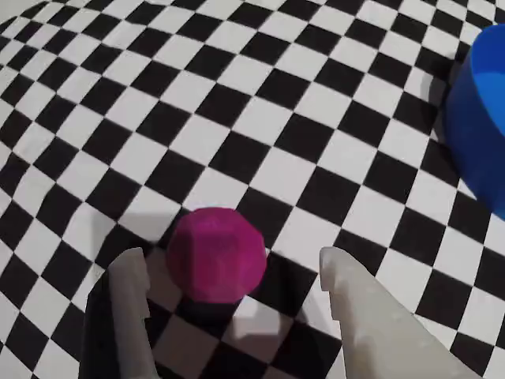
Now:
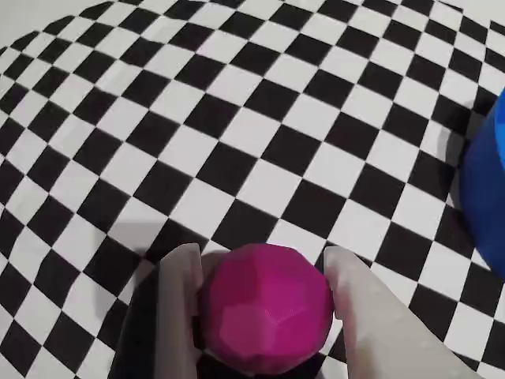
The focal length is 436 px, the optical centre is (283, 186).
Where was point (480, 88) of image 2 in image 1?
[461, 42]
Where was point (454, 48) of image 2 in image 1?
[437, 10]
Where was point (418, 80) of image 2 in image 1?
[402, 34]
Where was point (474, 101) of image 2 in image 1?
[456, 54]
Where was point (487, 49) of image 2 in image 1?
[468, 11]
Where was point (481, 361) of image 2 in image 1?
[472, 286]
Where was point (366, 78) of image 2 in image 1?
[353, 29]
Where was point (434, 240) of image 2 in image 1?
[419, 168]
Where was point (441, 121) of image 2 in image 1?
[424, 68]
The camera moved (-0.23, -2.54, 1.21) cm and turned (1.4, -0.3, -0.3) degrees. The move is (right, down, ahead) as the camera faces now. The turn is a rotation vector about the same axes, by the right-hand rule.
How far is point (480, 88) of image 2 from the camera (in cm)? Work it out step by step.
Match in image 1: (461, 42)
Lens distortion: too large to triangulate
Estimated depth ≈ 21.0 cm
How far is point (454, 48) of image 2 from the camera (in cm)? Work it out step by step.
Match in image 1: (437, 10)
Lens distortion: too large to triangulate
Estimated depth ≈ 22.3 cm
